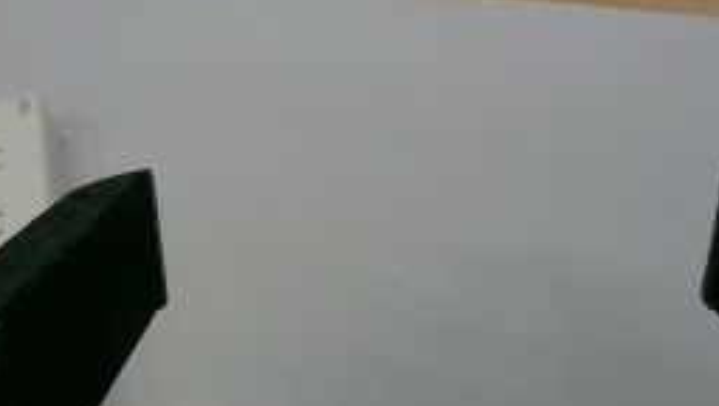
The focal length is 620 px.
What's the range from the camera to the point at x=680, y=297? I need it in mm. Depth: 208 mm.
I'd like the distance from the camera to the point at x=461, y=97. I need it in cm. Somewhere near 30.6 cm.
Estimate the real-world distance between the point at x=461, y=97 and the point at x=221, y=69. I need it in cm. It's about 13.7 cm.
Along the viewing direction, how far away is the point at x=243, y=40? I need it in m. Depth: 0.367 m.
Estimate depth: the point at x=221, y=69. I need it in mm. I'd estimate 345 mm.
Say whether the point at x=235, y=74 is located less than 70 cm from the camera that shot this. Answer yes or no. yes
